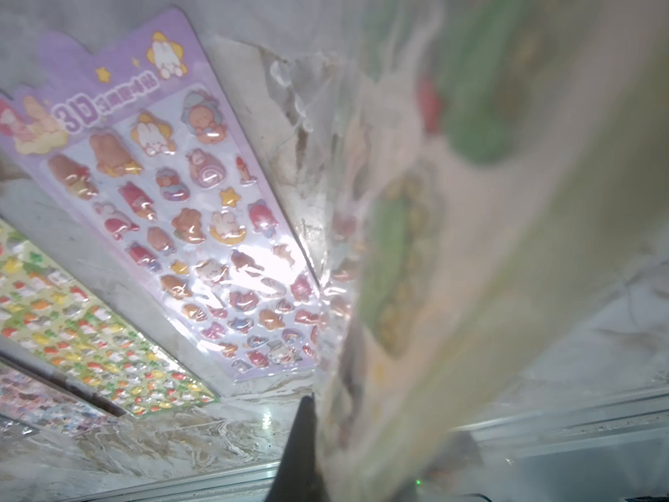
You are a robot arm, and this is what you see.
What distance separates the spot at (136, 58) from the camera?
About 9.4 cm.
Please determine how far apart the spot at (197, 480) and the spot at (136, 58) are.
45.6 cm
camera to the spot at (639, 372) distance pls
Looks like 20.8 cm.
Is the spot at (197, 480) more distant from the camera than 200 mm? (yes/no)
Yes.
